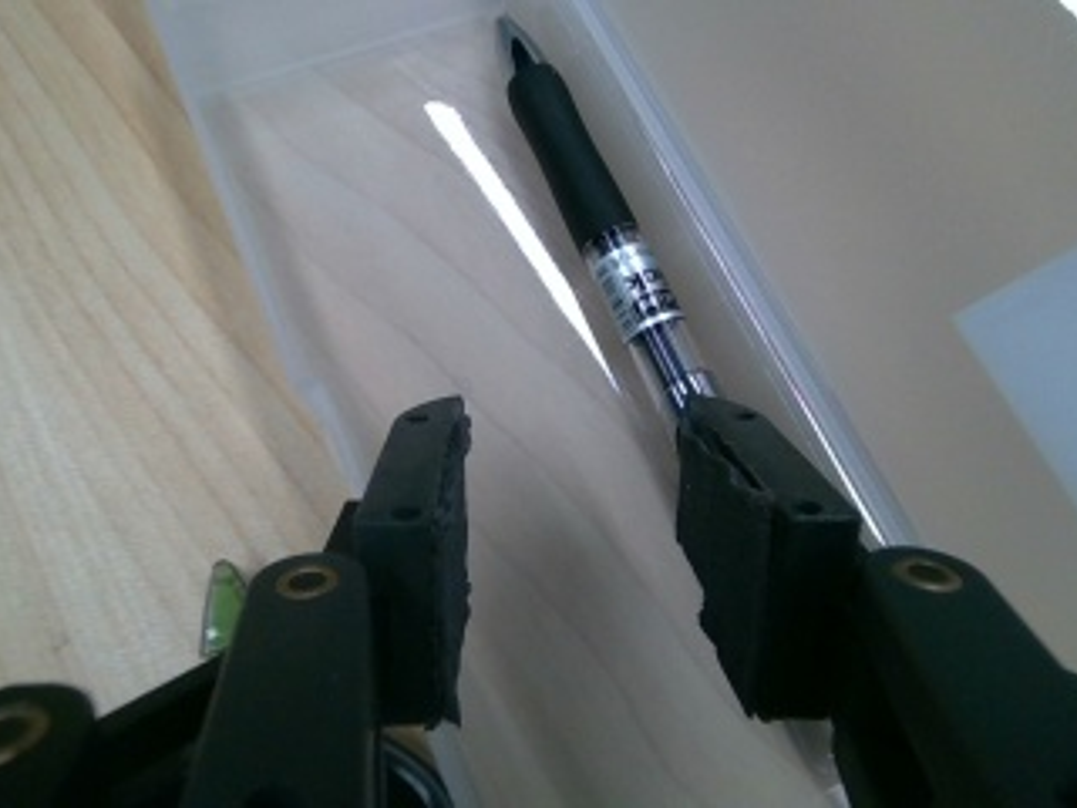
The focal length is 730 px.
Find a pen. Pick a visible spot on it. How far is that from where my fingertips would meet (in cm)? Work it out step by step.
Where the fingertips would meet: pixel (571, 446), depth ≈ 11.2 cm
Pen: pixel (620, 260), depth ≈ 12.8 cm
Ahead = object depth - fingertip depth = 12.8 - 11.2 = 1.6 cm
Right of the fingertips ≈ 1.0 cm
Down from the fingertips ≈ -3.1 cm
Straight-line distance = √(ahead² + right² + down²) = √(1.6² + 1.0² + (-3.1)²) = 3.6 cm
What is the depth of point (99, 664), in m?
0.112
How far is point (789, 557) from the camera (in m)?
0.069
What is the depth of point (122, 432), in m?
0.123
